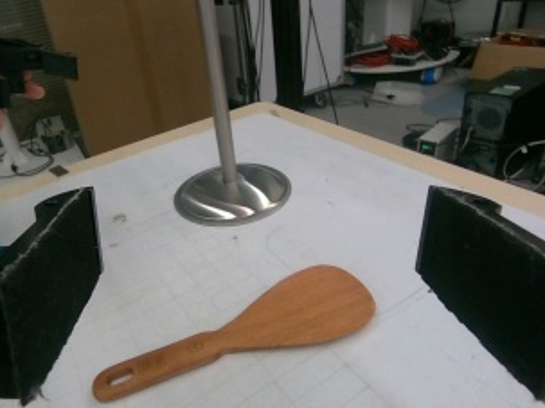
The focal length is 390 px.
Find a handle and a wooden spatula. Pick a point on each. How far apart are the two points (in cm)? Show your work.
Handle: pixel (195, 351), depth: about 28.4 cm
Wooden spatula: pixel (313, 308), depth: about 30.0 cm
Difference across the image: about 9.4 cm
Depth difference = 30.0 - 28.4 = 1.6 cm
Total distance = sqrt(difference across the image^2 + depth difference^2) = sqrt(9.4^2 + 1.6^2) = 9.5 cm
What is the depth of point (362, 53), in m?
2.734
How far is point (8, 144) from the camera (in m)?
2.092
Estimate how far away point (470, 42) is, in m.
2.711
